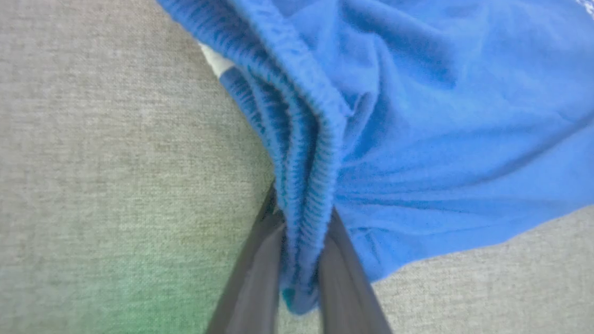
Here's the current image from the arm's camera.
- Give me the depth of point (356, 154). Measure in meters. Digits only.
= 0.095
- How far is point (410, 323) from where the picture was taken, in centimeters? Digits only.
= 10.6
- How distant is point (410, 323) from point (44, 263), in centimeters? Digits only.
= 13.4
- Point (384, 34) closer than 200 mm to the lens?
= yes
